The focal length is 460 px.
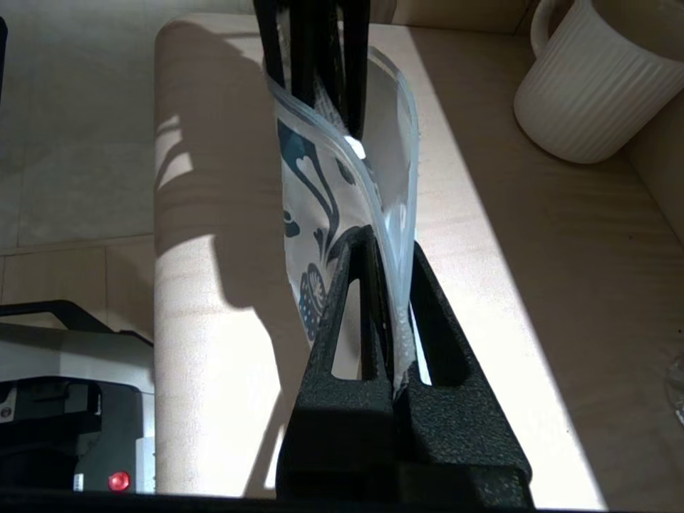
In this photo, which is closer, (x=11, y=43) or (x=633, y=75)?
(x=633, y=75)

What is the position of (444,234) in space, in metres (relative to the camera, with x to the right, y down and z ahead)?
(0.066, -0.014, 0.292)

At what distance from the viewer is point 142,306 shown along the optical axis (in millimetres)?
1020

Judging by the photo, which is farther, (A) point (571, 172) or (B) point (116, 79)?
(B) point (116, 79)

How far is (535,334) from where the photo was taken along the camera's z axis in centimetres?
26.8

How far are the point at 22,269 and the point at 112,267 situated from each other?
18.3 centimetres

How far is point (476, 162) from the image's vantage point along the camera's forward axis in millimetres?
333

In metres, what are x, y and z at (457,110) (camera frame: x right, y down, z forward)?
(0.091, -0.114, 0.358)

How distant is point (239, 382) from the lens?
221 millimetres

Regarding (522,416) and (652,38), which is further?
(652,38)

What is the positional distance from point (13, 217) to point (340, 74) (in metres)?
1.197

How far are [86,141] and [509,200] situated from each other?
122.1cm

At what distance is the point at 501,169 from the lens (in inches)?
13.16

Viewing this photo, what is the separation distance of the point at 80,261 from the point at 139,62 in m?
0.697

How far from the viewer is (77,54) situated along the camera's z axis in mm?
1357

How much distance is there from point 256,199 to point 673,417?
0.271m

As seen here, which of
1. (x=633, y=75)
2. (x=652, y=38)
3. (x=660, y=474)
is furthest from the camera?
(x=652, y=38)

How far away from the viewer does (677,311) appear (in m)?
0.299

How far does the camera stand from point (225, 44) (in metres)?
0.344

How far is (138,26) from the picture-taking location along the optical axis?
147.2cm

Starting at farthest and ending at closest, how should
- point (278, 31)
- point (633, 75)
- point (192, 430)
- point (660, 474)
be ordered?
point (633, 75) → point (660, 474) → point (192, 430) → point (278, 31)

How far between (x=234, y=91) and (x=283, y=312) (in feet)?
0.557

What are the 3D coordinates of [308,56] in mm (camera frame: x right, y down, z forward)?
(-10, -59, 136)
